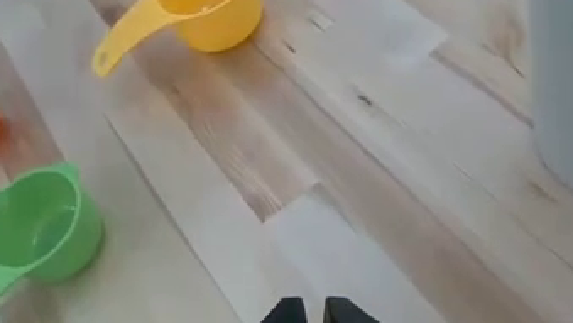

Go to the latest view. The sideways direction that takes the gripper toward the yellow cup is left.
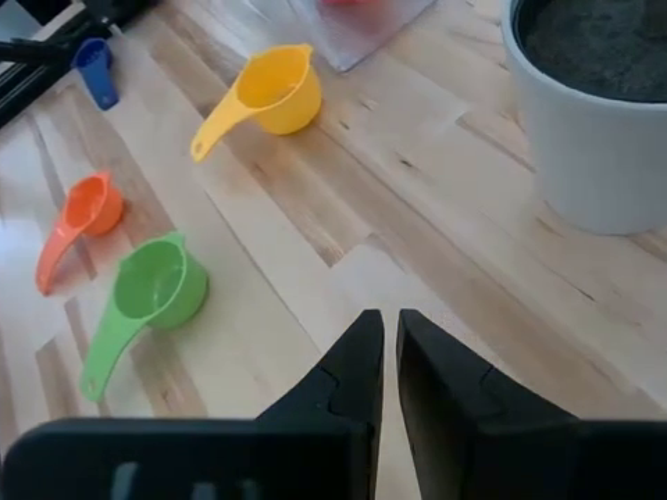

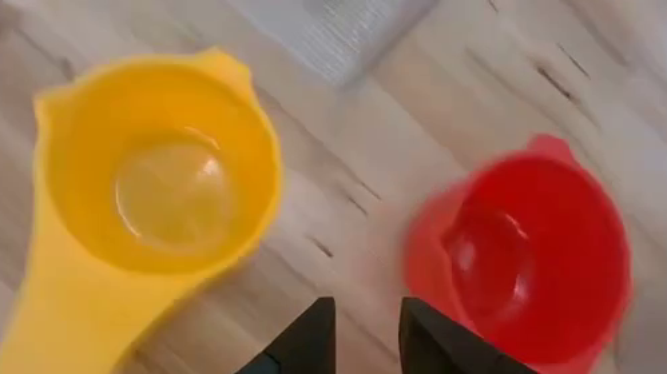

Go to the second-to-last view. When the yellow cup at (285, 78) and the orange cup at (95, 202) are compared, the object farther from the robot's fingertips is the orange cup.
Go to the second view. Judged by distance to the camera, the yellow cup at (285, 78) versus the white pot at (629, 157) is farther.
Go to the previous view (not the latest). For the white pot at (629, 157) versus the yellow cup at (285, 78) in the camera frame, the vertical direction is down.
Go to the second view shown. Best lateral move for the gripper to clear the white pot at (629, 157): left.
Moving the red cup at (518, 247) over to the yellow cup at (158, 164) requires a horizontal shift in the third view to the left.
